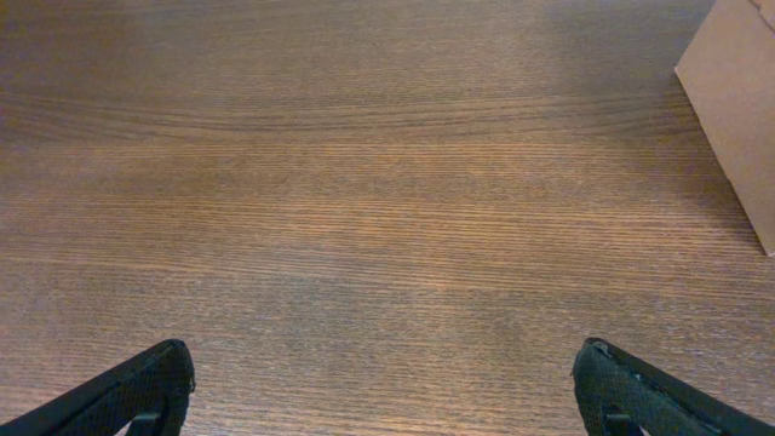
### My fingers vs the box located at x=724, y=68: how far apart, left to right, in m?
0.178 m to the right

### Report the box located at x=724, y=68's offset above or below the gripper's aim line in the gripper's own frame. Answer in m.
0.053 m up

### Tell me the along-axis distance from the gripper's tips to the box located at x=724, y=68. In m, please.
About 0.150 m

